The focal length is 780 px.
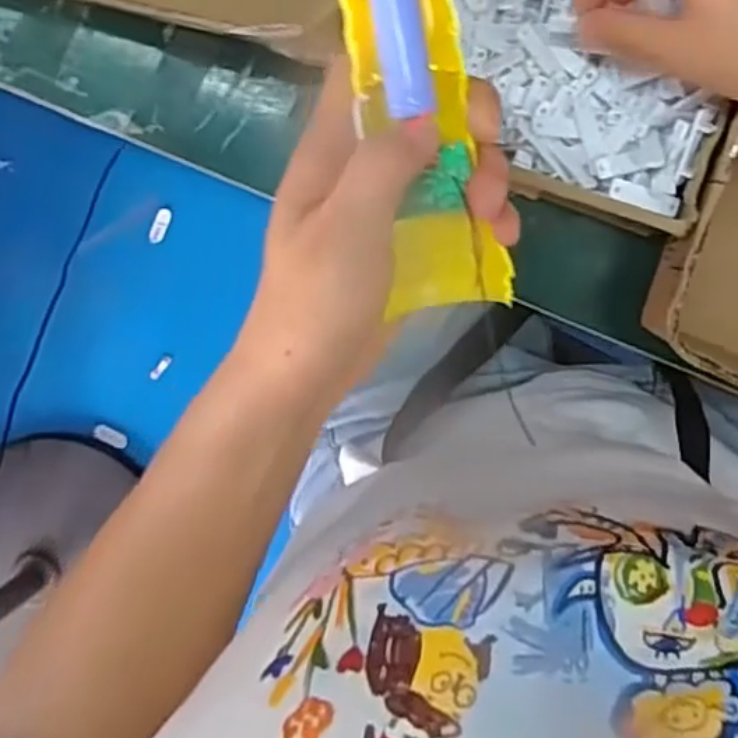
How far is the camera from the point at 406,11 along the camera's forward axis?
0.261 meters

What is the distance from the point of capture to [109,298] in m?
1.092

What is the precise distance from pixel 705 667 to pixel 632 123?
215 mm

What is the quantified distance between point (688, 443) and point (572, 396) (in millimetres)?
72

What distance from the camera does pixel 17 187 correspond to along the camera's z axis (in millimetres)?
1194

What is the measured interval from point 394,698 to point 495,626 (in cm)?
3.5

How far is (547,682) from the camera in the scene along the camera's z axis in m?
0.240

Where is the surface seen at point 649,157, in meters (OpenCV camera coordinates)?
(0.128, -0.097, 0.332)

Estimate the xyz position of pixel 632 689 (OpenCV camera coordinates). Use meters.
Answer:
(0.073, 0.082, 0.233)

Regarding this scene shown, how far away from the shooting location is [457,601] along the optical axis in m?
0.256

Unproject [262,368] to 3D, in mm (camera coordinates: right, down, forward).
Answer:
(-36, -4, 290)

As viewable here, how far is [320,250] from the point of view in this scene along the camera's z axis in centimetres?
26.7

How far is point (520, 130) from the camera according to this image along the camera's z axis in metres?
0.331

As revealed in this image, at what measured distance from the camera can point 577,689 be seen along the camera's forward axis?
0.238 meters

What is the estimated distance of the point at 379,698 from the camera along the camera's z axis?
0.772ft

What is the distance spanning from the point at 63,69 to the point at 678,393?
0.411m

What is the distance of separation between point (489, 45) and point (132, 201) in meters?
0.814

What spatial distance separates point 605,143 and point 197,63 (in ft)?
0.738
